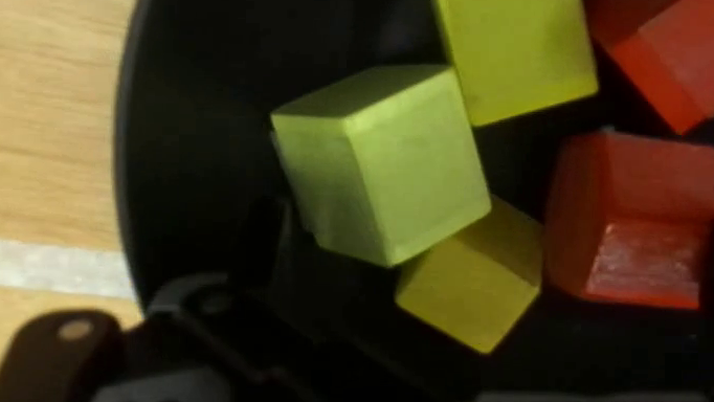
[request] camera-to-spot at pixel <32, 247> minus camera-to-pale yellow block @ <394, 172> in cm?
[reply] about 4.6 cm
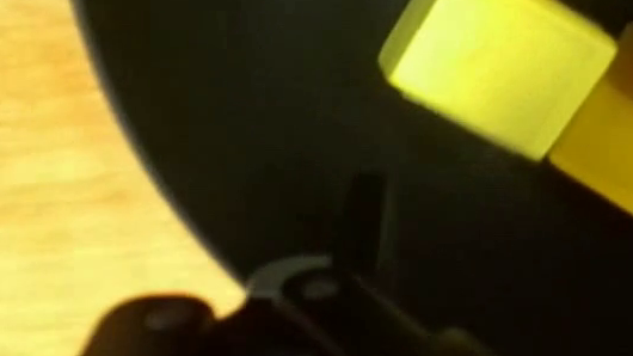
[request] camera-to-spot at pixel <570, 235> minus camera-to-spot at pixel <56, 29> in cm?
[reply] about -3.6 cm
